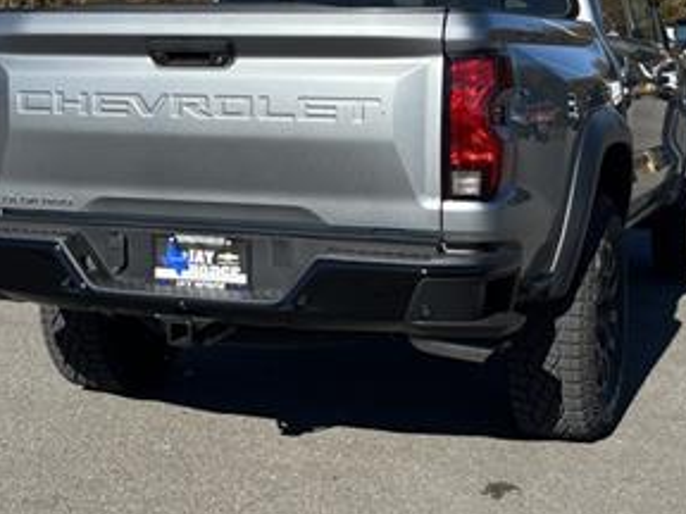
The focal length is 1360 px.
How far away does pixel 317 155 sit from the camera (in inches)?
164

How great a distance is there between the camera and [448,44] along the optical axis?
3952 millimetres

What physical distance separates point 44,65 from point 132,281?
0.79 metres

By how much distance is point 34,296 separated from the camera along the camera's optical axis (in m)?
4.65

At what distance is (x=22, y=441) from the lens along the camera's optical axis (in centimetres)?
517

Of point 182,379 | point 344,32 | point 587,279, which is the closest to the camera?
point 344,32

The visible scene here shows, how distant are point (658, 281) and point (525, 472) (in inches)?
149

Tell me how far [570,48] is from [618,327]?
114 cm

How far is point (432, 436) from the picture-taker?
17.2 ft

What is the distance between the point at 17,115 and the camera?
4586 millimetres

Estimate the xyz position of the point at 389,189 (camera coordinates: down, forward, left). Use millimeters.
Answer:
(-206, 4101, -140)

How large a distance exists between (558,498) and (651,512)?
0.31 m

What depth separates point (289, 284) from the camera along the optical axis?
4.23 metres

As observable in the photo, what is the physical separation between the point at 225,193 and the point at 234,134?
20cm

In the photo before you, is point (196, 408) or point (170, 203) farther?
point (196, 408)

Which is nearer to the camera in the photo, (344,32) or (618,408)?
(344,32)

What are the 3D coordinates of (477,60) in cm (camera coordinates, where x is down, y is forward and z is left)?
(-58, 399, -40)

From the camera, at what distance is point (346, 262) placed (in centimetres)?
409

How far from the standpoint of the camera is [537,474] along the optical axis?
480 centimetres

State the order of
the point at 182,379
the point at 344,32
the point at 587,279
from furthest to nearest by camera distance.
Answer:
1. the point at 182,379
2. the point at 587,279
3. the point at 344,32

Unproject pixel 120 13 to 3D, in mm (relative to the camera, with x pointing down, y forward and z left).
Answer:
(-799, 4400, 730)

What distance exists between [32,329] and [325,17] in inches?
135

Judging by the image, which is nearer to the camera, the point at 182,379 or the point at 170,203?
the point at 170,203
